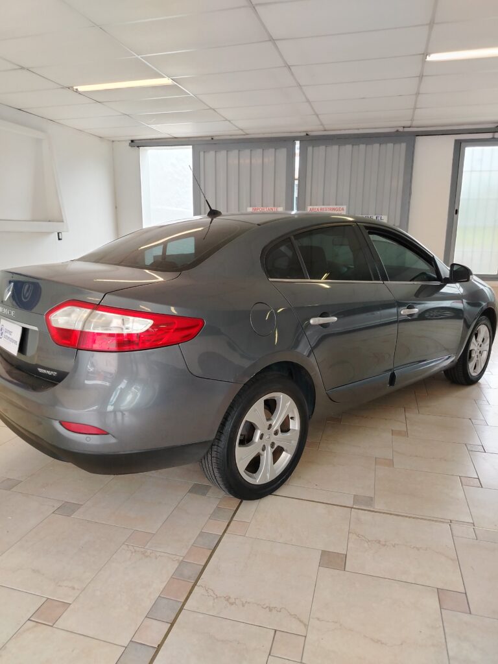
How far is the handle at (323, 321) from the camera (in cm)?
245.5
